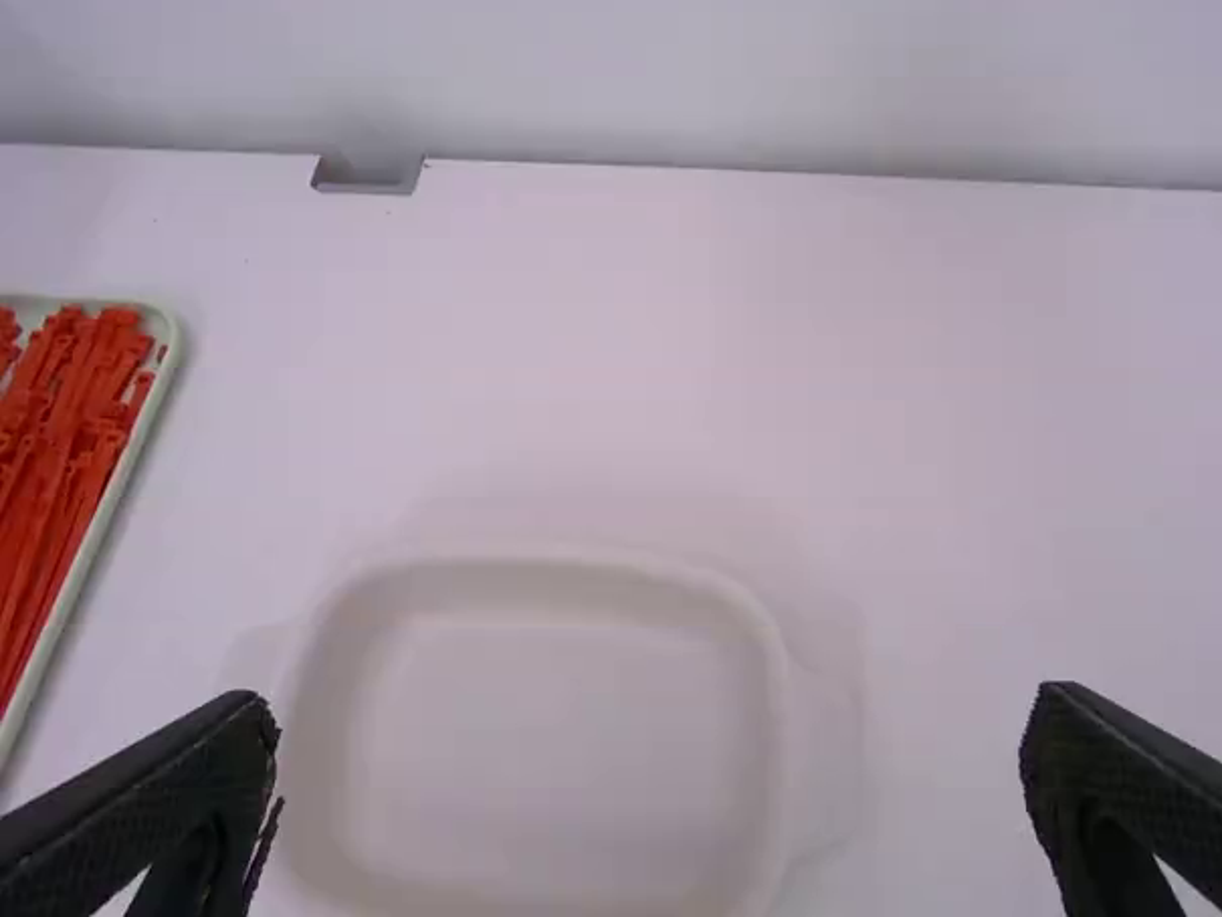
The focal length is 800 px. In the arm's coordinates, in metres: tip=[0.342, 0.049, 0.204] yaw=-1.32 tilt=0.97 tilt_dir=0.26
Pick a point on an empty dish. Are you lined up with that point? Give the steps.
Empty dish: at (546, 726)
Spot straight below the gripper: (669, 840)
Gap right in the picture ≈ -0.049 m
Gap up in the picture ≈ 0.042 m
Picture right, in the arm's axes = (cos(yaw), sin(yaw)) = (cos(-1.32), sin(-1.32)) = (0.248, -0.969)
Picture up, in the arm's axes = (-sin(yaw), cos(yaw)) = (0.969, 0.248)
Move = gap right · picture right + gap up · picture up = -0.049 · (0.248, -0.969) + 0.042 · (0.969, 0.248) = (0.029, 0.058) m
New position = tip + move = (0.342, 0.049) + (0.029, 0.058) = (0.371, 0.107) m
Length of the move = √(0.029² + 0.058²) = 0.065 m
Lined up (within 0.02 m)? 0.065 ≥ 0.02, so no
